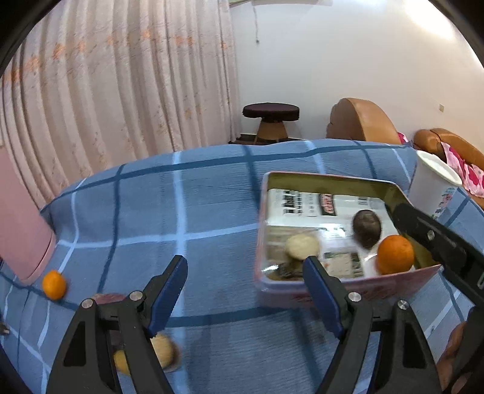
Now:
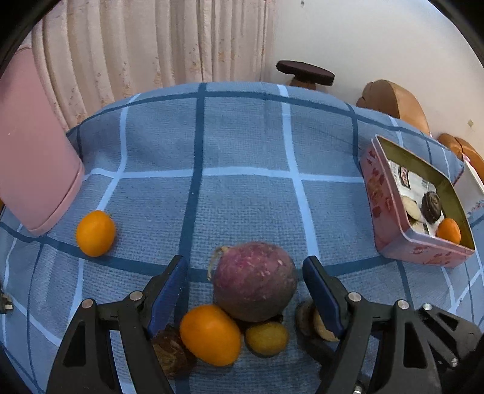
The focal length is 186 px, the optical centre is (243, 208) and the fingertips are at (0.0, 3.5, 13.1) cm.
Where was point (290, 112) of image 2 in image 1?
[181, 178]
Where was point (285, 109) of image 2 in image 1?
[176, 176]
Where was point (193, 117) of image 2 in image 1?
[112, 198]
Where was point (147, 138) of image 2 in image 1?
[87, 217]
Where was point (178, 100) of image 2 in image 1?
[103, 184]
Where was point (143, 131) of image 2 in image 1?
[85, 212]
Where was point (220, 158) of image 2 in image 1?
[128, 230]
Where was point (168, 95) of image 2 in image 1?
[98, 181]
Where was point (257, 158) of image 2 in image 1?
[153, 226]
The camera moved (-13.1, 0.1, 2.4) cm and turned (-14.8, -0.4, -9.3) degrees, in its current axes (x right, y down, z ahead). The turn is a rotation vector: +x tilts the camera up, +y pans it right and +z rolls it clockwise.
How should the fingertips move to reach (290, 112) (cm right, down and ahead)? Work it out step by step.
Same point in image 1: (181, 178)
Lens distortion: too large to triangulate
Depth by eye ≈ 20.4 cm
Right of the camera ≈ 5.8 cm
Down from the camera ≈ -12.0 cm
Offset = (right, down, depth) - fingertips = (5.8, -12.0, 20.4) - (0.0, 3.5, 13.1) = (5.8, -15.5, 7.3) cm
Between the fingers? no
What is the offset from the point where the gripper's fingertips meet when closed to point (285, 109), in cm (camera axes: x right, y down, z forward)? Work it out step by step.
Same point in image 1: (176, 176)
Lens distortion: too large to triangulate
Depth by eye ≈ 20.3 cm
Right of the camera ≈ 5.2 cm
Down from the camera ≈ -12.3 cm
Offset = (right, down, depth) - fingertips = (5.2, -12.3, 20.3) - (0.0, 3.5, 13.1) = (5.2, -15.8, 7.2) cm
Between the fingers? no
